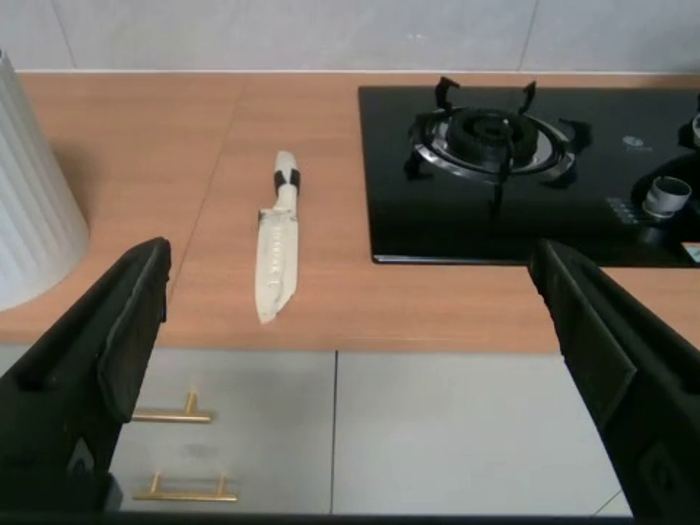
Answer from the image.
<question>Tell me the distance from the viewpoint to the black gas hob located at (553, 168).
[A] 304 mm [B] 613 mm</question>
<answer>[B]</answer>
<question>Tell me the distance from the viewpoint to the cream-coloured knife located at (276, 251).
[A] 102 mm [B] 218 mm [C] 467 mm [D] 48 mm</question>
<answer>[C]</answer>
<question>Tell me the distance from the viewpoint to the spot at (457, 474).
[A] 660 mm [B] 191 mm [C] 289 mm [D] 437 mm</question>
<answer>[A]</answer>
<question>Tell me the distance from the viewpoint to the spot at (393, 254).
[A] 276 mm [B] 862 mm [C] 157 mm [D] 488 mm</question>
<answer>[D]</answer>
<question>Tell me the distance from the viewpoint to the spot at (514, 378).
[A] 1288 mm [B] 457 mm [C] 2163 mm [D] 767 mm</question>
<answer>[B]</answer>
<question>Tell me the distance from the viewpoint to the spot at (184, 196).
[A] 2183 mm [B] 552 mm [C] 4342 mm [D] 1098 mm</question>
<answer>[B]</answer>
